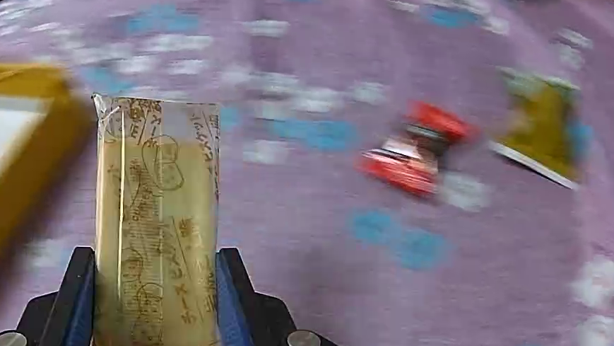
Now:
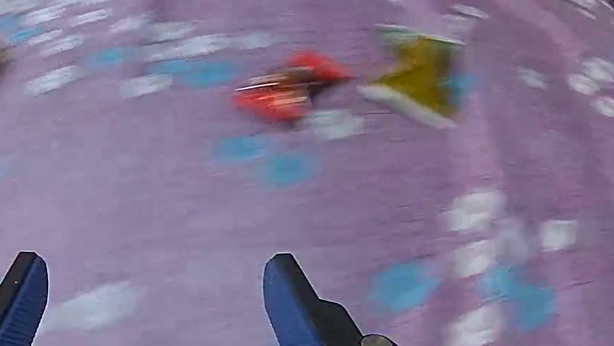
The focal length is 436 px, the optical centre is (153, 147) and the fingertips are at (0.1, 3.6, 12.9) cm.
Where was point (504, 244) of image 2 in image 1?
out of view
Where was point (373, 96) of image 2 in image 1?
[501, 158]
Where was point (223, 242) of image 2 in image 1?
[366, 337]
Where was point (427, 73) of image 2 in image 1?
[553, 127]
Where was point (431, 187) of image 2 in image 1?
[561, 262]
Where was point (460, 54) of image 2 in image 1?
[578, 99]
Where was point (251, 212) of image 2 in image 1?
[392, 301]
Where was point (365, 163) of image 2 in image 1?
[499, 237]
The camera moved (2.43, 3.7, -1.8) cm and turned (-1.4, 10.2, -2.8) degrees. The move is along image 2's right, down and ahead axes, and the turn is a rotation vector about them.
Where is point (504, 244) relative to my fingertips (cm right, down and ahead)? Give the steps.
Match in image 1: out of view, so can't triangulate
Estimated depth ~ 14.6 cm
Right of the camera ~ 16.0 cm
Down from the camera ~ 4.4 cm
Offset = (right, down, depth) - fingertips = (16.0, 4.4, 14.6) - (0.1, 3.6, 12.9) = (15.9, 0.8, 1.7) cm
If I closed now, would that point be between the fingertips? no
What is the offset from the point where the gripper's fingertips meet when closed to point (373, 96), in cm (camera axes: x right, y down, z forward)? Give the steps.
Match in image 1: (501, 158)
Lens distortion: too large to triangulate
Estimated depth ~ 22.8 cm
Right of the camera ~ 12.8 cm
Down from the camera ~ -2.9 cm
Offset = (right, down, depth) - fingertips = (12.8, -2.9, 22.8) - (0.1, 3.6, 12.9) = (12.7, -6.5, 9.9) cm
If I closed now, would that point be between the fingertips? no
